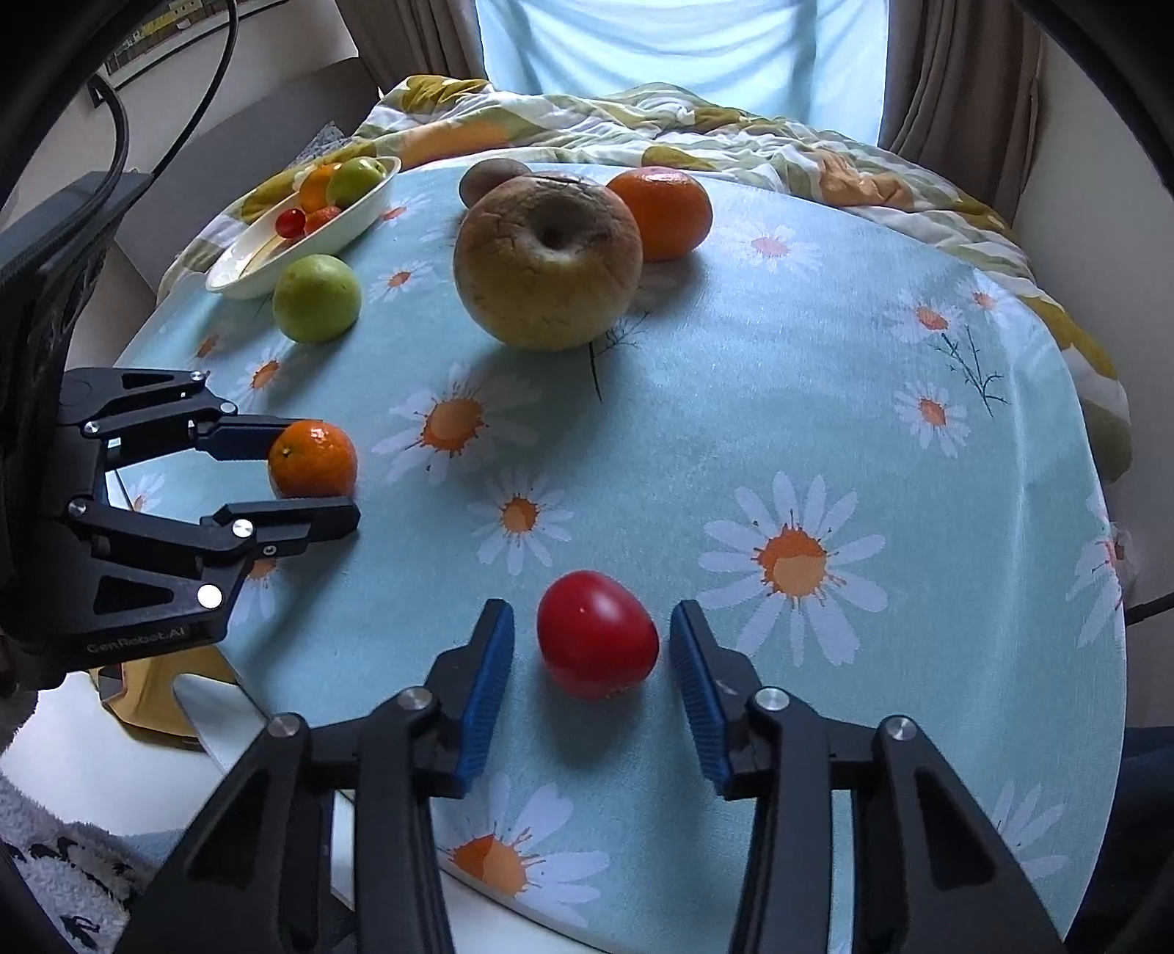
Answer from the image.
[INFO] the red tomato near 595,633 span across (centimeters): 2.8
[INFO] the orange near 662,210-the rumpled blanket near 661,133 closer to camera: orange
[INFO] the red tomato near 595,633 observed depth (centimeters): 10.2
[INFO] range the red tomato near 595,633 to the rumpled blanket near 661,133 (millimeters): 1101
